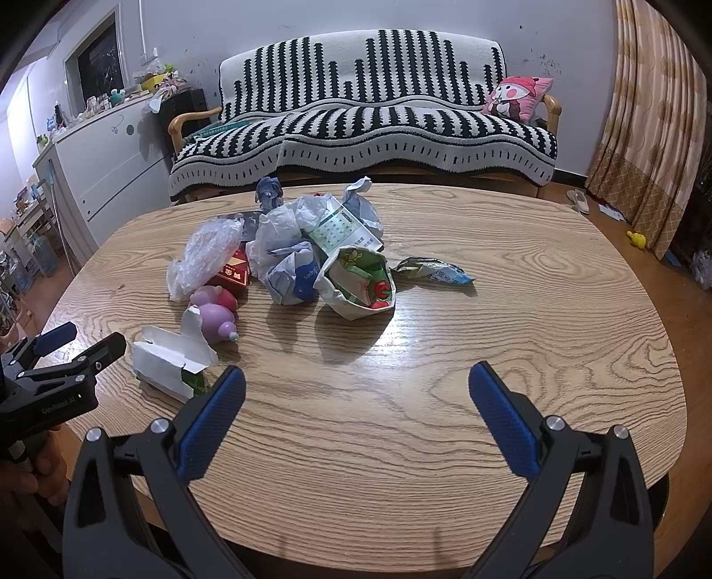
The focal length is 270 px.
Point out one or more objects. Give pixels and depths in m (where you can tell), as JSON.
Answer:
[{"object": "torn white carton", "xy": [171, 359], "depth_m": 0.203}, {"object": "open snack box", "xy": [361, 283], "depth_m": 0.249}, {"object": "clear plastic bag", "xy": [203, 256]}, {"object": "foil wrapper", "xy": [434, 272], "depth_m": 0.292}]

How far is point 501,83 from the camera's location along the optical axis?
2.850 feet

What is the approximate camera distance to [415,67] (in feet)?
3.35

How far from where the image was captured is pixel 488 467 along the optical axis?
0.525 ft

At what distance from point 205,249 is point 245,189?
85.0 cm

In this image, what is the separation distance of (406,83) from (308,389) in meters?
1.44

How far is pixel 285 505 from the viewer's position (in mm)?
153

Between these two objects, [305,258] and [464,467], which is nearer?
[464,467]

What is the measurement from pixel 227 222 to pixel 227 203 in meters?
0.28

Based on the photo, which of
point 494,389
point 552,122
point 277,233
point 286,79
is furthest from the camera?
point 286,79

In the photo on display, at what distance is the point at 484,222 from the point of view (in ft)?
1.24

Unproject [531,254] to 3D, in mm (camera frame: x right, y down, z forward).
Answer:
(242, -53, 324)

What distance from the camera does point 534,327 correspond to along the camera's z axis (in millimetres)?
244

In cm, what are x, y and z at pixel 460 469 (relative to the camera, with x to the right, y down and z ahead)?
(7.8, 13.3, 16.4)

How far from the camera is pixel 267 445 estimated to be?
7.40 inches

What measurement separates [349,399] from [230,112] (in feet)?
5.27

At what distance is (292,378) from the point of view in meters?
0.23

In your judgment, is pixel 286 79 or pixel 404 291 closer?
pixel 404 291
